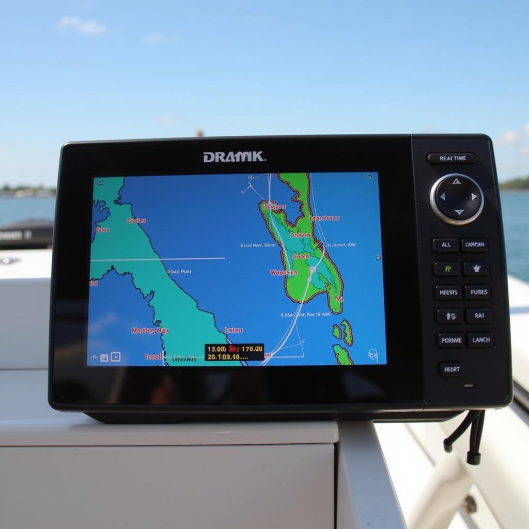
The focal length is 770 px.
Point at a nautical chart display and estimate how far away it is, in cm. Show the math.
Position in the image: (236, 271)
Opposite edges: (90, 271), (380, 269)
Apparent span = √((380 − 90)² + (271 − 269)²) = 290 px
Actual span ≈ 18.4 cm
Distance = focal length × actual span ÷ apparent span = 770 × 18.4 ÷ 290 = 48.9 cm
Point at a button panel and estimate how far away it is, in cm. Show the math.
Position in the image: (461, 299)
Opposite edges: (461, 239), (461, 375)
Apparent span = 375 − 239 = 136 px
Actual span ≈ 8.5 cm
Distance = focal length × actual span ÷ apparent span = 770 × 8.5 ÷ 136 = 48.1 cm
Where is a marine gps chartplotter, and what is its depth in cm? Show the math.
Position in the image: (278, 278)
Opposite edges: (52, 281), (506, 278)
Apparent span = √((506 − 52)² + (281 − 278)²) = 454 px
Actual span ≈ 28.7 cm
Distance = focal length × actual span ÷ apparent span = 770 × 28.7 ÷ 454 = 48.7 cm
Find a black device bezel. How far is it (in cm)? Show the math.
Position in the image: (218, 378)
Opposite edges: (51, 286), (416, 286)
Apparent span = 416 − 51 = 365 px
Actual span ≈ 23.0 cm
Distance = focal length × actual span ÷ apparent span = 770 × 23.0 ÷ 365 = 48.5 cm
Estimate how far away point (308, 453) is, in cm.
48.5
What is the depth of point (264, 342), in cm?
48.0
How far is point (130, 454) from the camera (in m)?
0.49
